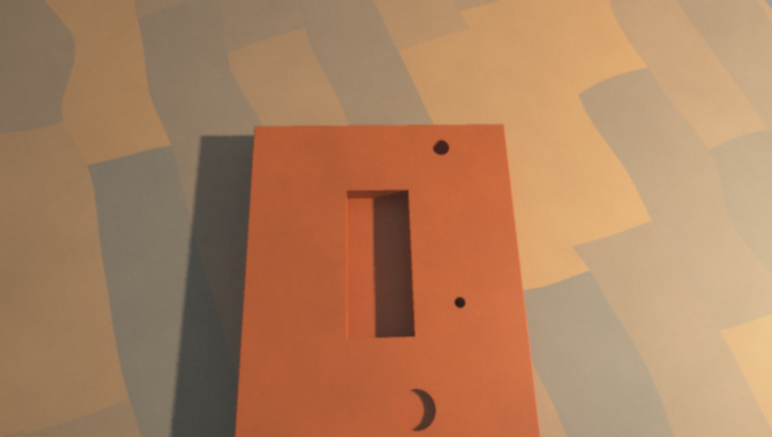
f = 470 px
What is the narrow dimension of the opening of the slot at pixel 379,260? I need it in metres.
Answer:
0.037 metres.
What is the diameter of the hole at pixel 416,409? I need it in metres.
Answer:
0.020 metres.
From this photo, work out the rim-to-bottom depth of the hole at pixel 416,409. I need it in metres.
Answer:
0.004 metres.
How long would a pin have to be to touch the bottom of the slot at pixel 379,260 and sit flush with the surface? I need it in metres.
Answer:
0.014 metres.
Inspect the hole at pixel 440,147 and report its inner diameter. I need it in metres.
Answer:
0.010 metres.
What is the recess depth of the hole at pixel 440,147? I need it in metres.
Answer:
0.011 metres.
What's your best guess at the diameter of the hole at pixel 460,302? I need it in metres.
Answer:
0.006 metres.
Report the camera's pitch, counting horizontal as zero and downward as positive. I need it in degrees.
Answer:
72°.
